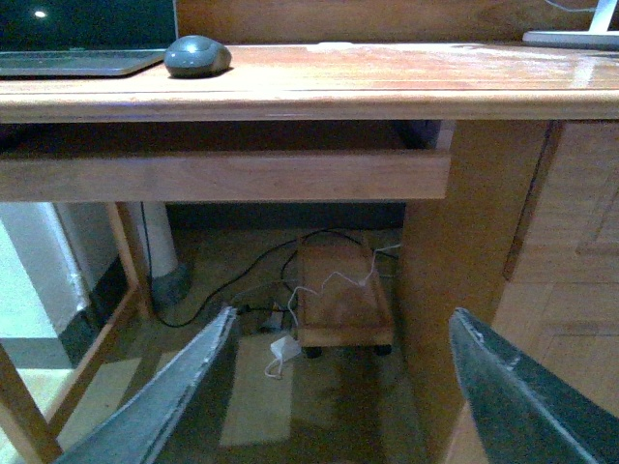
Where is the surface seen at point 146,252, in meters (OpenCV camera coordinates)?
(-0.484, 0.048, 1.138)

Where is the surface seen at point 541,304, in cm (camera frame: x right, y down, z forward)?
(29.5, 8.7, 48.7)

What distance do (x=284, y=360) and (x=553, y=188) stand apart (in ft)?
2.697

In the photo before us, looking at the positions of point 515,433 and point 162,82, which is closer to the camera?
point 515,433

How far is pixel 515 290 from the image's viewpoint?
0.475 m

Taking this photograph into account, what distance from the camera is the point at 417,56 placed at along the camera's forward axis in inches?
21.97

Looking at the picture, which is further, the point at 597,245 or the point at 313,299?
the point at 313,299

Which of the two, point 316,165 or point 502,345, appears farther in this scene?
point 316,165

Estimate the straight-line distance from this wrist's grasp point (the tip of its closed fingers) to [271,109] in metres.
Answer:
0.287

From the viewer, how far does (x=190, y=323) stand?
1.178 metres

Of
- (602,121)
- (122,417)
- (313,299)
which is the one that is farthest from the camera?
(313,299)

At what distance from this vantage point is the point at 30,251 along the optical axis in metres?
0.864

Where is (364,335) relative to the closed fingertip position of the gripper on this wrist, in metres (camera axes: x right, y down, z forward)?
(0.140, 0.248, 0.947)

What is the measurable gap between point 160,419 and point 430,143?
0.384m

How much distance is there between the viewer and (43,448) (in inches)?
29.40

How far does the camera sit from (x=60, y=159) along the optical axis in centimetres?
38.0

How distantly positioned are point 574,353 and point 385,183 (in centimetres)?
39.6

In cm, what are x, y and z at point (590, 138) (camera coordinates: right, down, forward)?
(27.1, -9.5, 36.9)

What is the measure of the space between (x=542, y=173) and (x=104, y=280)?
1.107 meters

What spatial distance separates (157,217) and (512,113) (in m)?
0.984

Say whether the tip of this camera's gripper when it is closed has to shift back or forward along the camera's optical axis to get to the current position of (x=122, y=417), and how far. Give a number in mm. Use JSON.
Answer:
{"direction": "back", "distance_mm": 36}

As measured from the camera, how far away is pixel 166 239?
116.0cm

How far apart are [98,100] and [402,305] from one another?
0.899 meters

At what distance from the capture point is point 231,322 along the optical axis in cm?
9.3

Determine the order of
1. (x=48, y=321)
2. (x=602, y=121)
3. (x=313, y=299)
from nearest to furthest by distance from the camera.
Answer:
(x=602, y=121), (x=48, y=321), (x=313, y=299)

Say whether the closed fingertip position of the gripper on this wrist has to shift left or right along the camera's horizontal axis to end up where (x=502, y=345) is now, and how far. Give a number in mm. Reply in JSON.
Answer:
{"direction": "right", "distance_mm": 34}

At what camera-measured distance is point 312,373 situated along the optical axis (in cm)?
101.5
